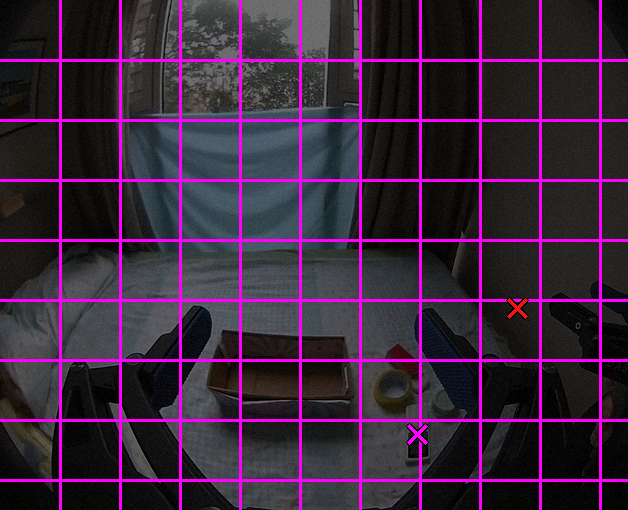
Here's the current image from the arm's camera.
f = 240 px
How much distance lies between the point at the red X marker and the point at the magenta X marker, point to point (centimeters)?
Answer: 66.0
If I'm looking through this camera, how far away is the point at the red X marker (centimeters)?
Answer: 69.4
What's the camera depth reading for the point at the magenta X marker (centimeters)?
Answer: 41.4
